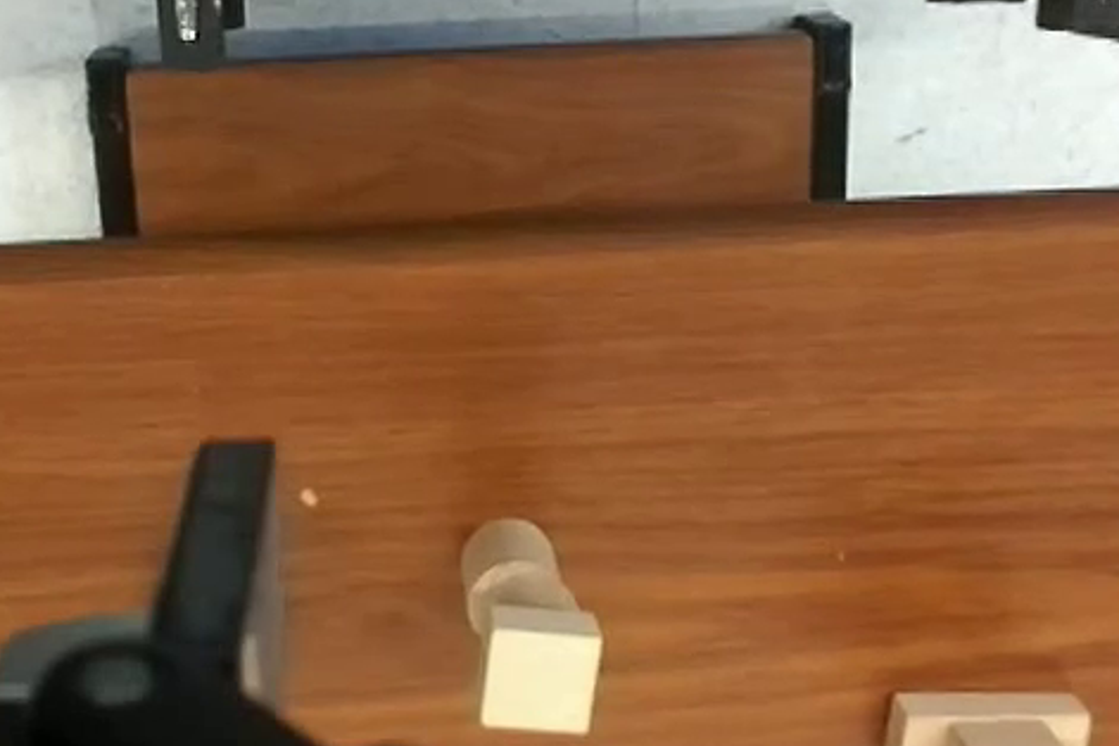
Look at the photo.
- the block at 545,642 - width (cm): 3.2
